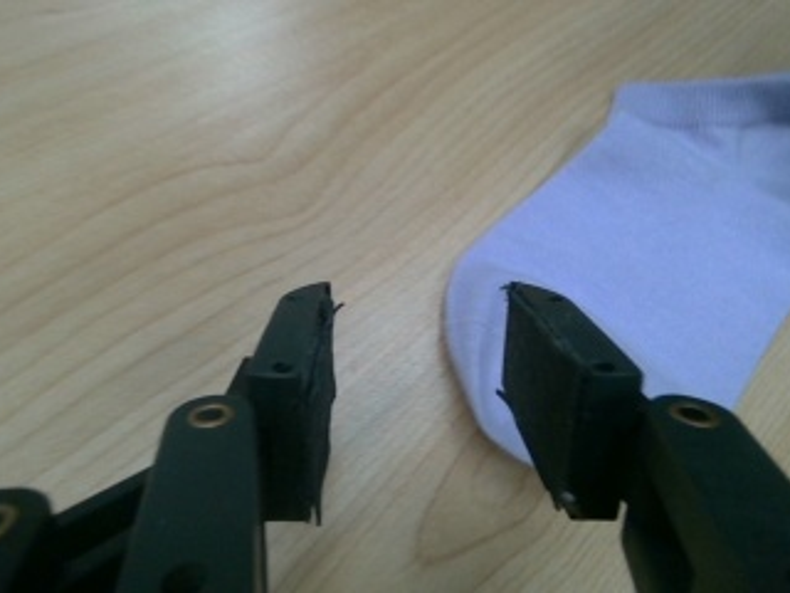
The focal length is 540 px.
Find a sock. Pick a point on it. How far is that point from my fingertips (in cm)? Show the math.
Where the fingertips would meet: pixel (411, 332), depth ≈ 11.4 cm
Sock: pixel (687, 228), depth ≈ 17.6 cm
Forward = object depth − fingertip depth = 17.6 − 11.4 = 6.2 cm
Right of the fingertips ≈ 9.7 cm
Down from the fingertips ≈ -3.0 cm
Straight-line distance = √(forward² + right² + down²) = √(6.2² + 9.7² + (-3.0)²) = 11.9 cm
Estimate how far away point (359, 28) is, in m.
0.213
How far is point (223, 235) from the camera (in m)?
0.160
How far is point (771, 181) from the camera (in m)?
0.188
